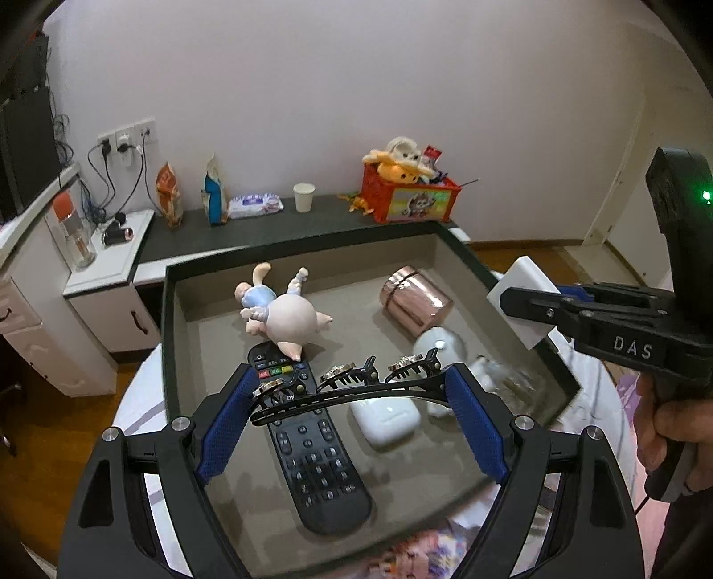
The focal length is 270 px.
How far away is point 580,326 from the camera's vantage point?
0.089 meters

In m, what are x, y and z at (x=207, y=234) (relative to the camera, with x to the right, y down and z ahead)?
(-0.464, -0.188, 0.798)

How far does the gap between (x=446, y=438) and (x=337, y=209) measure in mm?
910

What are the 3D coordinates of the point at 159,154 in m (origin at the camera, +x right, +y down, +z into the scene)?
(-0.662, -0.480, 0.692)

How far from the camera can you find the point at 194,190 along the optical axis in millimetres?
851

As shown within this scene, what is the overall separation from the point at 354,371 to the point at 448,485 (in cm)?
13.3

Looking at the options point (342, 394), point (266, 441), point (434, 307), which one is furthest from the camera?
point (434, 307)

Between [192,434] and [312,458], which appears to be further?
[312,458]

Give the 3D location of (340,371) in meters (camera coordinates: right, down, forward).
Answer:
(-0.004, 0.034, 0.115)

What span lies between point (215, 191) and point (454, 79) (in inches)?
39.79

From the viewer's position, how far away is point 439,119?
938 millimetres

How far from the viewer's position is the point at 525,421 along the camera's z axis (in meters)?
0.066

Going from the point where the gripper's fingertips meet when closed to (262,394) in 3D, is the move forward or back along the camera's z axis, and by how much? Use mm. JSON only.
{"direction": "back", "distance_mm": 30}

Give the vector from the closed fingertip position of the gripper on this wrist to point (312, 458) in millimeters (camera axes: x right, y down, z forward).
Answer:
(-23, 68, 16)

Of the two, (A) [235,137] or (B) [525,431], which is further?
(A) [235,137]

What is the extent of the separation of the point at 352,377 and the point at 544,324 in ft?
0.410

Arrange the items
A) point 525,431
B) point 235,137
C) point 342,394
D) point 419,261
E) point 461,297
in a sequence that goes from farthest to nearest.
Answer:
point 235,137 → point 419,261 → point 461,297 → point 342,394 → point 525,431

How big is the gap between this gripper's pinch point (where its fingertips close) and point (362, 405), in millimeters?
63

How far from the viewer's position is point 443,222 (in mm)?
1044

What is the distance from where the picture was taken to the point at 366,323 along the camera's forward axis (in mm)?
249

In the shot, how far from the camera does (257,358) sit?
0.195 m

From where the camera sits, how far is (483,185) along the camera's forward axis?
127.5 centimetres

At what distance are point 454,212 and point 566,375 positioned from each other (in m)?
1.344

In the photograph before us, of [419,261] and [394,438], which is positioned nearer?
[394,438]

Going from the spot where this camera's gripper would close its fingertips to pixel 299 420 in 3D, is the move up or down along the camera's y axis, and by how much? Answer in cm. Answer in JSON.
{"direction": "down", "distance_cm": 5.0}

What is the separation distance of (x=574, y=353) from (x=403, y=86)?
3.329 ft

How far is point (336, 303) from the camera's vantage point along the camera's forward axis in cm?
26.1
